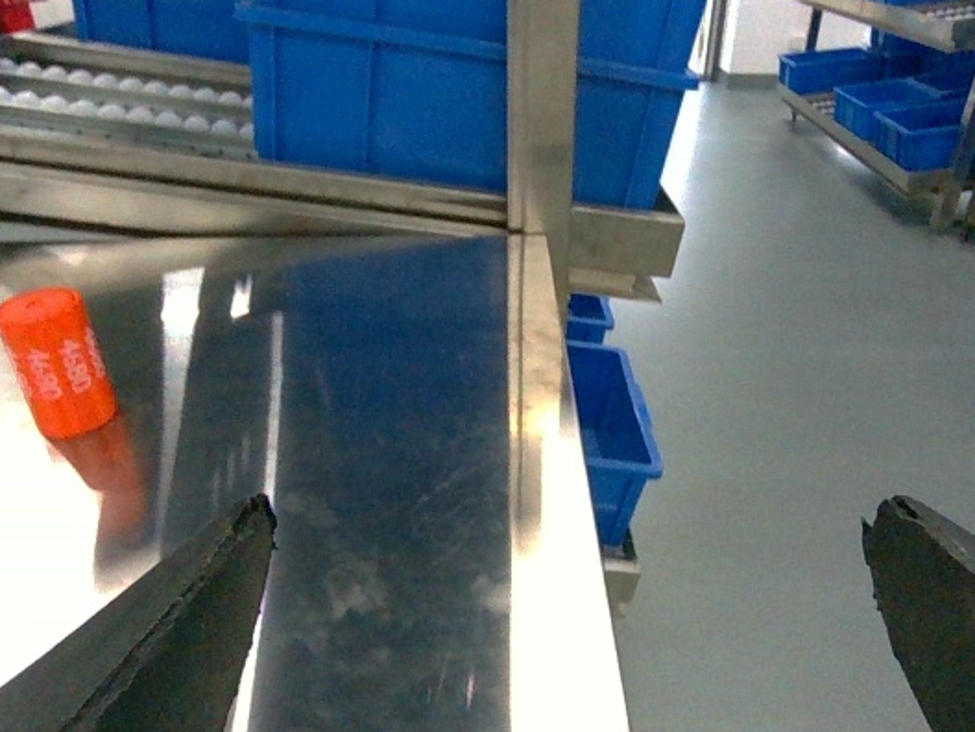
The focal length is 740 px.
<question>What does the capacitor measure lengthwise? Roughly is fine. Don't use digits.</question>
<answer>nine centimetres</answer>
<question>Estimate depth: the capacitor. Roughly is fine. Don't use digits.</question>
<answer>forty-four centimetres</answer>
